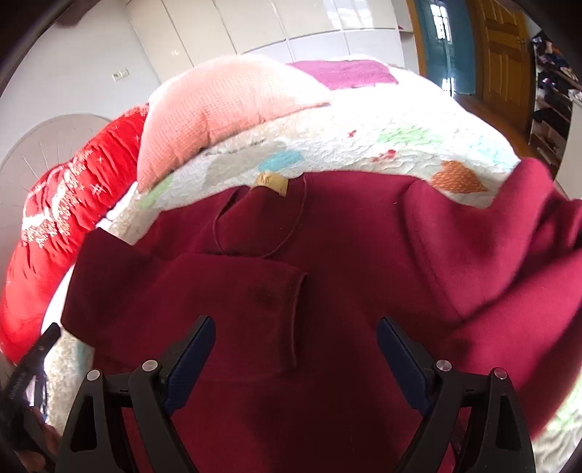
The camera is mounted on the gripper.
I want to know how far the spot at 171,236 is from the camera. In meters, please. approx. 0.225 m
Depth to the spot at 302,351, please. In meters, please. approx. 0.122 m
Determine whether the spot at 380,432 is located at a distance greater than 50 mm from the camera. yes
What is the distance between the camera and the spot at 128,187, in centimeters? approx. 47.3 cm
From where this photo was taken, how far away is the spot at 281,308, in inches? approx. 5.3 in
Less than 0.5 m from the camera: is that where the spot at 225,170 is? yes
